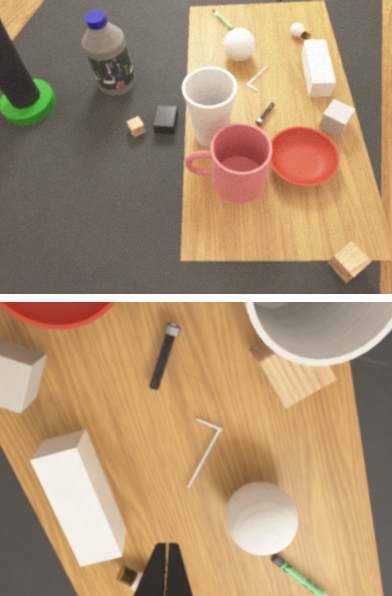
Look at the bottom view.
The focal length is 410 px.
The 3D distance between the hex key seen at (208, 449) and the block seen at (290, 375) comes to 4 inches.
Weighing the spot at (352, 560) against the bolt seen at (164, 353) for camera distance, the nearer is the bolt seen at (164, 353).
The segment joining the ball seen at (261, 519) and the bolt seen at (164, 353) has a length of 5 inches.
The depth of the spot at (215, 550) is 15 inches.
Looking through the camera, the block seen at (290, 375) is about 11 inches away.
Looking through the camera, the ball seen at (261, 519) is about 12 inches away.
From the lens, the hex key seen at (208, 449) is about 13 inches away.
